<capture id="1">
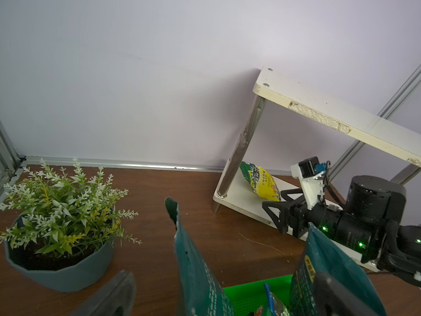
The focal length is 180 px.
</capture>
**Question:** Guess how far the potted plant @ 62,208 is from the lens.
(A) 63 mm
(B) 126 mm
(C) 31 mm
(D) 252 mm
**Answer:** (D) 252 mm

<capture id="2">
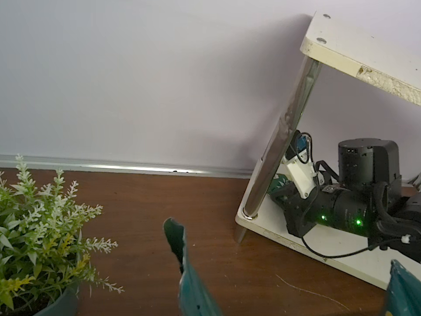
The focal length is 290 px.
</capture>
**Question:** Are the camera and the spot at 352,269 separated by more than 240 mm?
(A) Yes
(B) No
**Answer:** (A) Yes

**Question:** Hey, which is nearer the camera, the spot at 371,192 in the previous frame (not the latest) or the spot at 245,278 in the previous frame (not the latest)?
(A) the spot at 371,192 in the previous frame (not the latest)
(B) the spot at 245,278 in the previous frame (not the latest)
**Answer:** (A) the spot at 371,192 in the previous frame (not the latest)

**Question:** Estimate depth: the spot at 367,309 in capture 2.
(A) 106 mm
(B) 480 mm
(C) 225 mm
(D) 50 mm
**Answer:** (B) 480 mm

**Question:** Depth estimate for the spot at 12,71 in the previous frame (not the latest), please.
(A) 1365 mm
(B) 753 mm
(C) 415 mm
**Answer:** (C) 415 mm

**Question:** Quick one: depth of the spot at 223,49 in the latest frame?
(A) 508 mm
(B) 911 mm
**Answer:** (A) 508 mm

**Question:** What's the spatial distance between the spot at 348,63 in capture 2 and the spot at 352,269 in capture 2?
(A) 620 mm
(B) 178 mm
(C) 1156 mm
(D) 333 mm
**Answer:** (D) 333 mm

